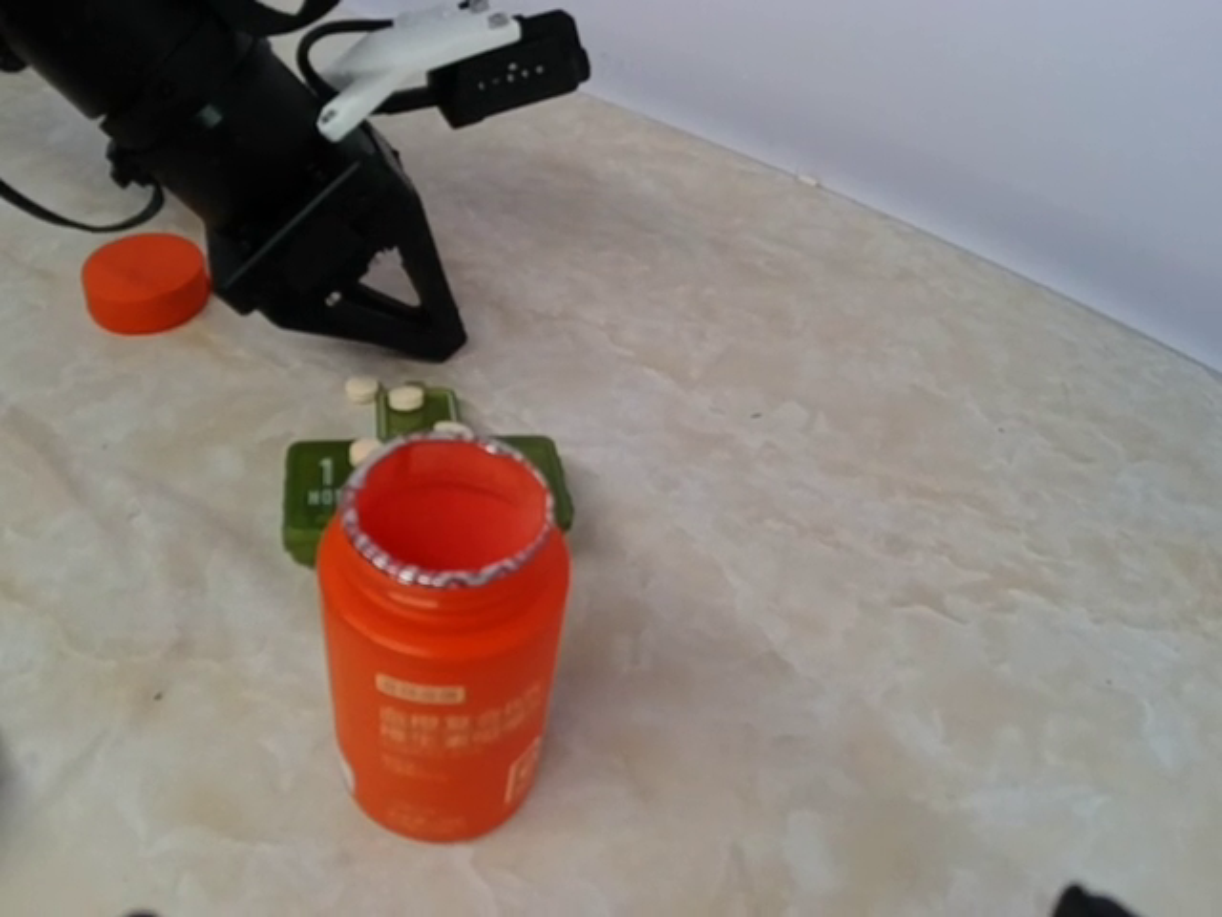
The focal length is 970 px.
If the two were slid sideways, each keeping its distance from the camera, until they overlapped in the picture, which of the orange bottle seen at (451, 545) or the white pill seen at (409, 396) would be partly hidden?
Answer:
the white pill
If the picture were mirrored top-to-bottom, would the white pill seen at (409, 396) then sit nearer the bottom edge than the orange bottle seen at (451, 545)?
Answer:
yes
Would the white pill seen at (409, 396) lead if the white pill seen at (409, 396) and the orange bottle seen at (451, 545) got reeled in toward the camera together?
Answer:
no
